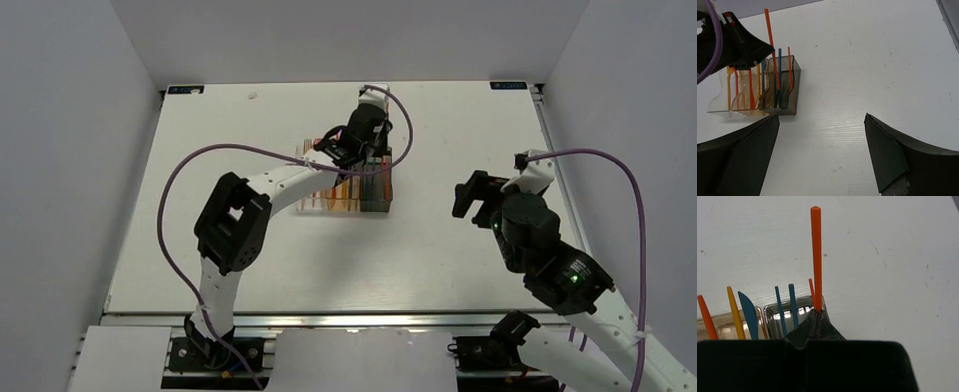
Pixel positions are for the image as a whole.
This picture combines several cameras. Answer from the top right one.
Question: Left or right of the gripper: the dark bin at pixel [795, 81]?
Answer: Left

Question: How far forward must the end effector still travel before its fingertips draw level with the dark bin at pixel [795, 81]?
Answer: Roughly 0.238 metres

